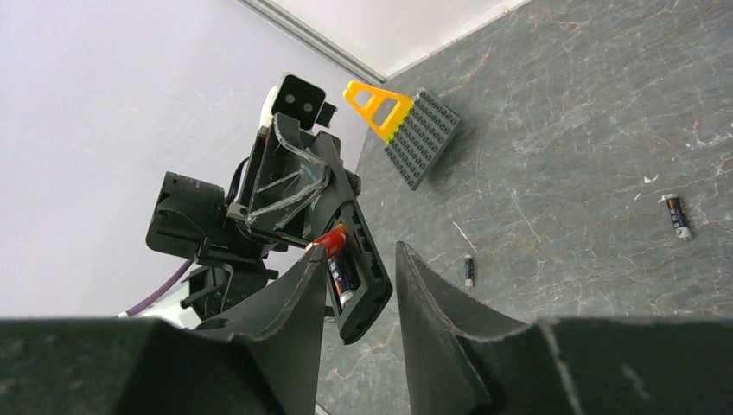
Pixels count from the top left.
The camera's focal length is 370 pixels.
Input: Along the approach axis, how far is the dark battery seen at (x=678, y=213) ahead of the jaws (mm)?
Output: Still 113 mm.
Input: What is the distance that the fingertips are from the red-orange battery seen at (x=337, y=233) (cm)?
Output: About 3.7 cm from the red-orange battery seen at (x=337, y=233).
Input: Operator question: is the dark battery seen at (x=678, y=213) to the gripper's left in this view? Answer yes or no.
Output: No
